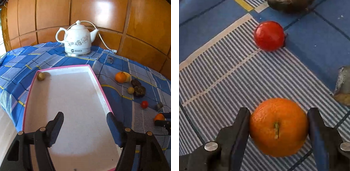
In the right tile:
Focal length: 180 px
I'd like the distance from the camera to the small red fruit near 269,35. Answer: approximately 145mm
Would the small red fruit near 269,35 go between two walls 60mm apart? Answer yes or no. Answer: yes
